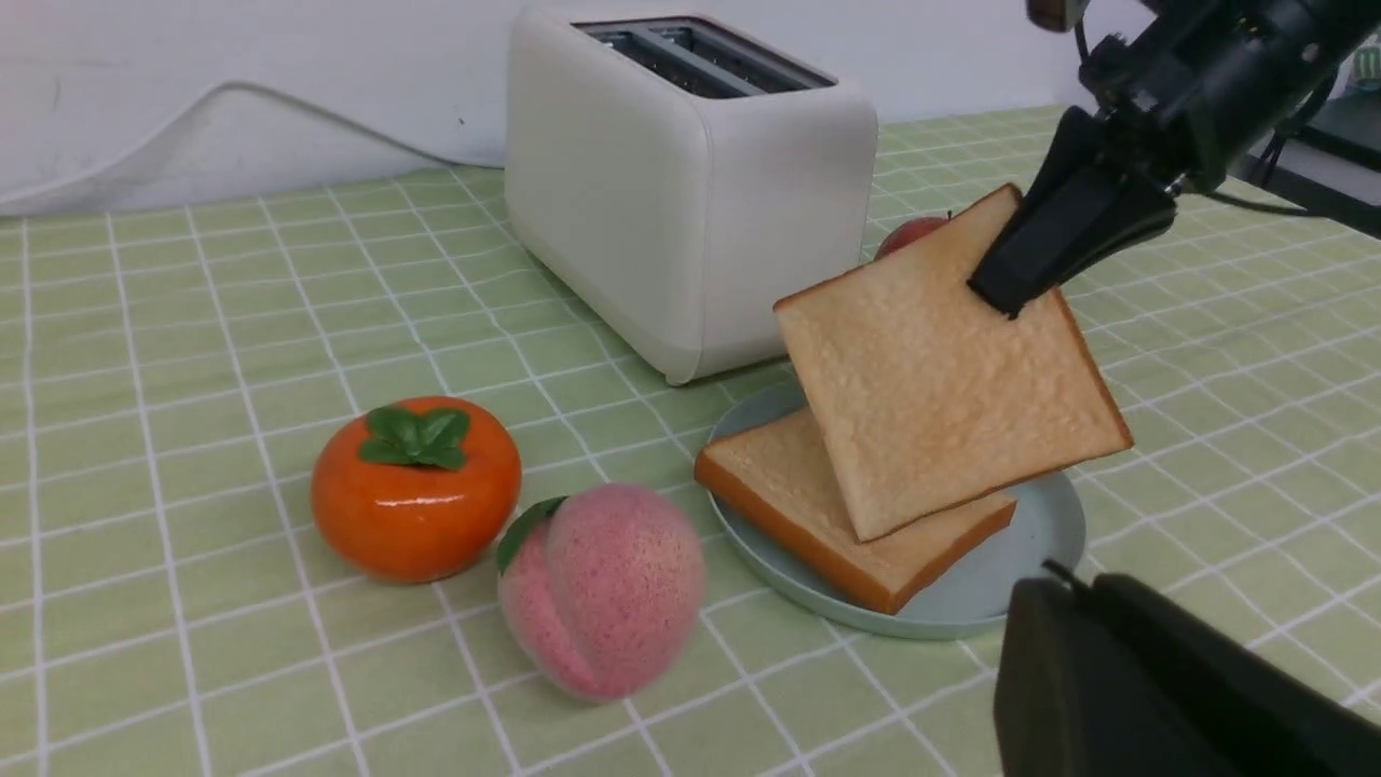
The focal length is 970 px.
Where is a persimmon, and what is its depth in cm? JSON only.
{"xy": [419, 465], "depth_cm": 39.6}
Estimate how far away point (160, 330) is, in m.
0.558
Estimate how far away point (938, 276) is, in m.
0.418
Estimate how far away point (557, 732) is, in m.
0.364
